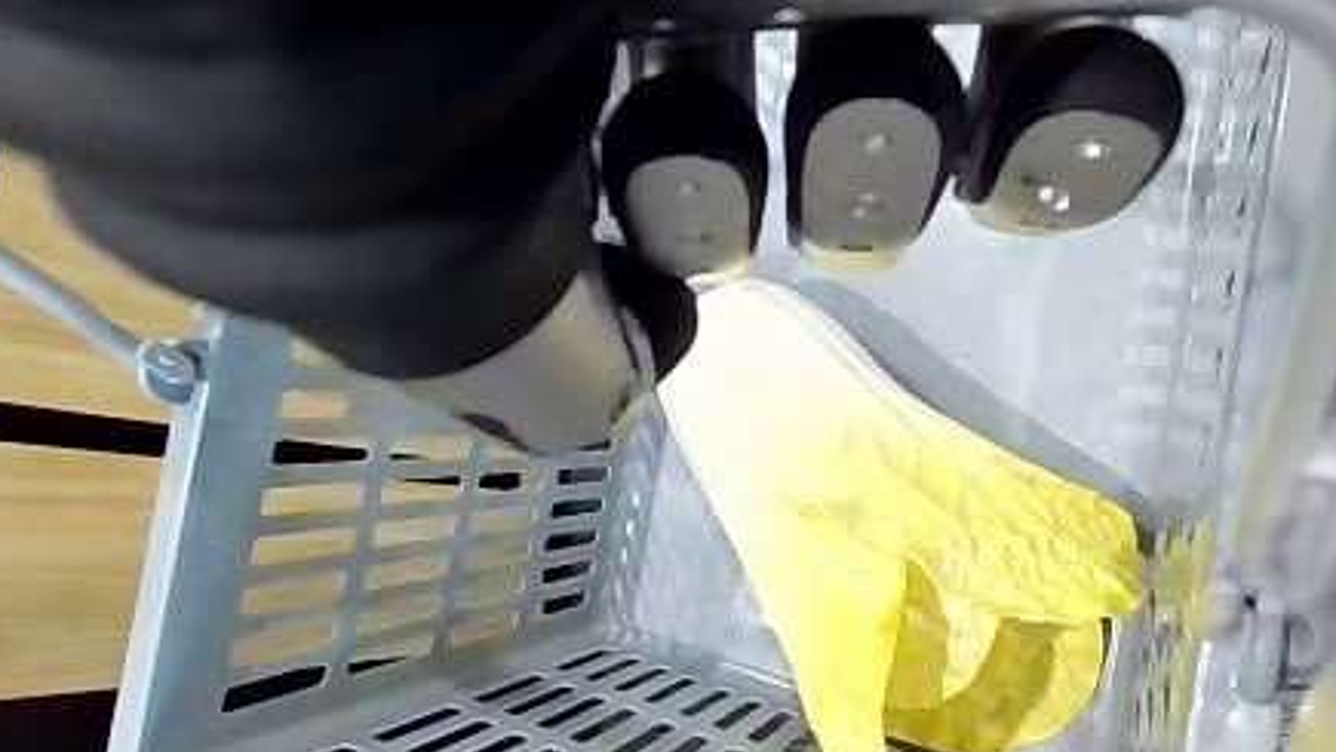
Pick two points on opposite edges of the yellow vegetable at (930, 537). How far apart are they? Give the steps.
True size ≈ 15.3 cm
Endpoints: (834, 323), (1024, 745)
Apparent size = √((1024 − 834)² + (745 − 323)²) = 463 px
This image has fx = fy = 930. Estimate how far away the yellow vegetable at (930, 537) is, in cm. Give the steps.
Distance = focal length × true size / apparent size = 930 × 15.3 / 463 = 30.7 cm
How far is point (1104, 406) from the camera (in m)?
0.310
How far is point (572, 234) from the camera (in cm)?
7.9
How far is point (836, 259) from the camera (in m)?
0.110
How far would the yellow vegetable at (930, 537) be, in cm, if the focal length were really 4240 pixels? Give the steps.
Distance = focal length × true size / apparent size = 4240 × 15.3 / 463 = 140.1 cm
